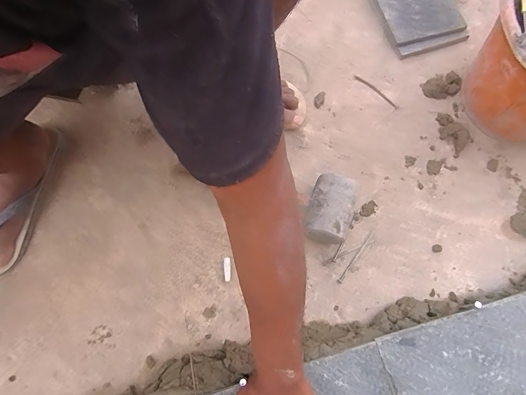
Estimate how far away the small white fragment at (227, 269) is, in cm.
56.9
